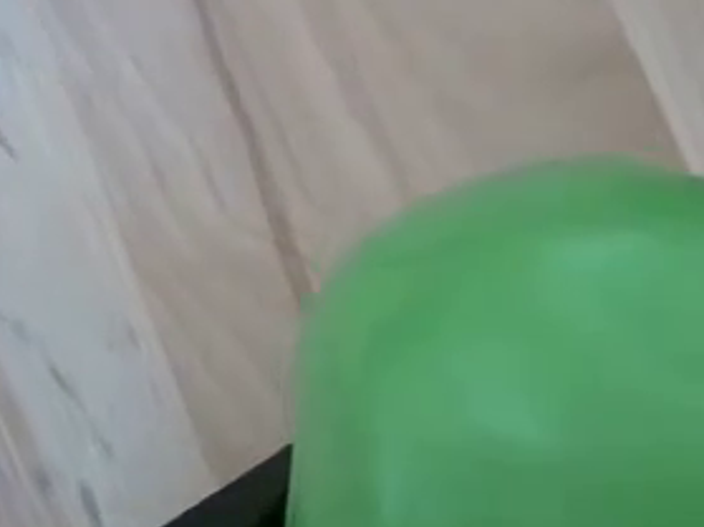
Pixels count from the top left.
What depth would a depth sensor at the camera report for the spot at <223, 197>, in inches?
5.7 inches
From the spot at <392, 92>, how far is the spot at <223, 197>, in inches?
1.3 inches
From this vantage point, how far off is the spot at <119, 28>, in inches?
6.1 inches
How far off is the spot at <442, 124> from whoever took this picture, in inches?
5.6 inches
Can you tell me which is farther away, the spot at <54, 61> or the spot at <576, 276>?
the spot at <54, 61>
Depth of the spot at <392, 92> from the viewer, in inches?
5.7 inches
